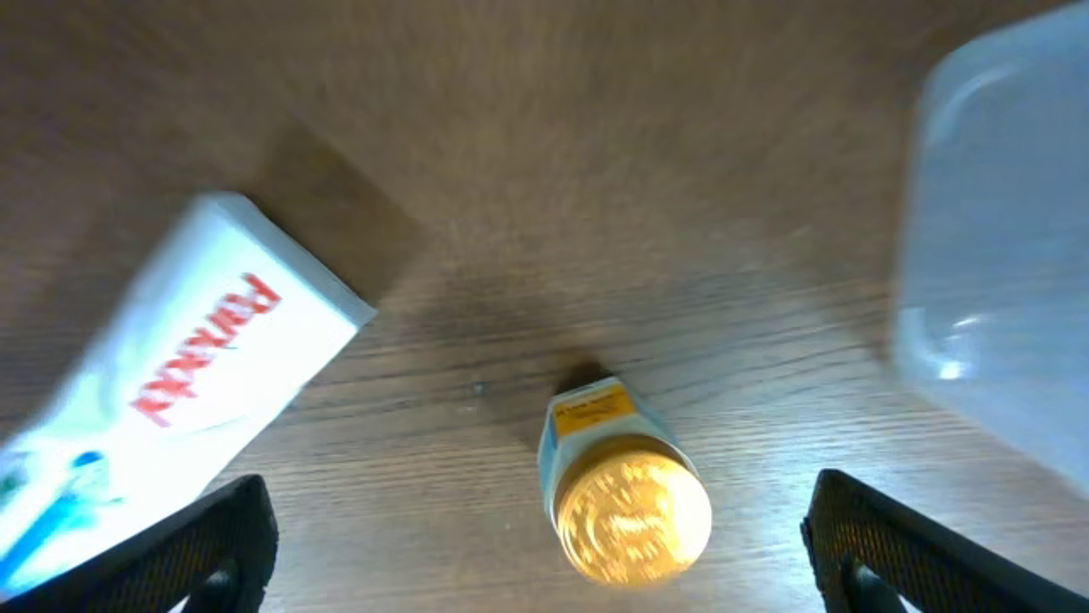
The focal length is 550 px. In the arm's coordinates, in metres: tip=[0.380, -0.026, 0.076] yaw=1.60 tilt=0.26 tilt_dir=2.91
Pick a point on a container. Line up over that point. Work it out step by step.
Container: pixel (621, 487)
Where the gripper would land: (525, 356)
Gap right in the image ≈ 0.021 m
Gap up in the image ≈ -0.019 m
Image right, in the arm's axes = (cos(yaw), sin(yaw)) = (cos(1.60), sin(1.60)) = (-0.029, 1.000)
Image up, in the arm's axes = (-sin(yaw), cos(yaw)) = (-1.000, -0.029)
Move = gap right * image right + gap up * image up = 0.021 * (-0.029, 1.000) + (-0.019) * (-1.000, -0.029) = (0.018, 0.022) m
Target = tip + move = (0.380, -0.026) + (0.018, 0.022) = (0.398, -0.004) m
Distance to move = sqrt(0.018^2 + 0.022^2) = 0.028 m
Already lined up (within 0.02 m)? 0.028 >= 0.02, so no
